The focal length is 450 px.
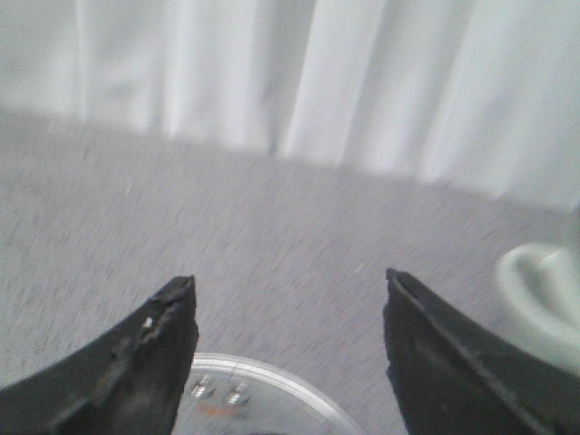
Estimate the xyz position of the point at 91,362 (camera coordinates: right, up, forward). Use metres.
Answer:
(-0.031, -0.025, 0.070)

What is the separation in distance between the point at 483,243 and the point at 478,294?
0.10m

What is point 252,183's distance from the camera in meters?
0.56

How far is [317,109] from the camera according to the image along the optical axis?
0.55 meters

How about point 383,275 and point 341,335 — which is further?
point 383,275

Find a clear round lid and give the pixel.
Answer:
(264,399)

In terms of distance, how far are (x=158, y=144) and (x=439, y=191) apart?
38.6cm

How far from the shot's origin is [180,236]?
1.469 feet

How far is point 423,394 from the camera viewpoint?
0.290 ft

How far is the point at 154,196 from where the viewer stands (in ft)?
1.67

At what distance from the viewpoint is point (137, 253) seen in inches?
16.36

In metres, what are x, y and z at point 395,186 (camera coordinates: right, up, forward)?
(0.141, 0.018, 0.601)

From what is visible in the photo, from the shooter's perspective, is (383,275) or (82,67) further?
(82,67)

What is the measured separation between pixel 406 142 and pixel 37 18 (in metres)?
0.48

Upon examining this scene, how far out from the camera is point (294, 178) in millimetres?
592

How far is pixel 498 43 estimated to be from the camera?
48.6 centimetres

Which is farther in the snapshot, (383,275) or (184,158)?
(184,158)

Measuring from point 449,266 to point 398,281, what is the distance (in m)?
0.38
